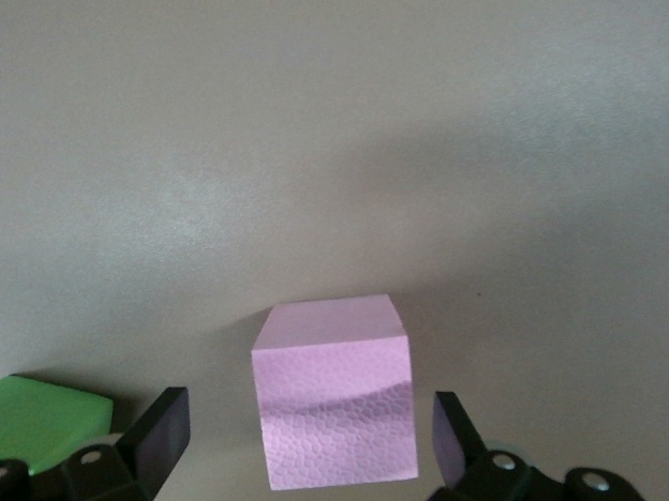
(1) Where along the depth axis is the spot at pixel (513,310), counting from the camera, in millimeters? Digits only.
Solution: 214
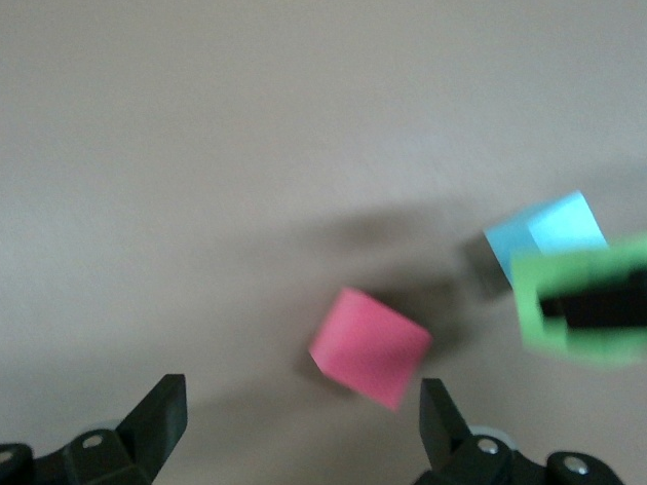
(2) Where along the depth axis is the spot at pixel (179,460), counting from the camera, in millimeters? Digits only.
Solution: 301
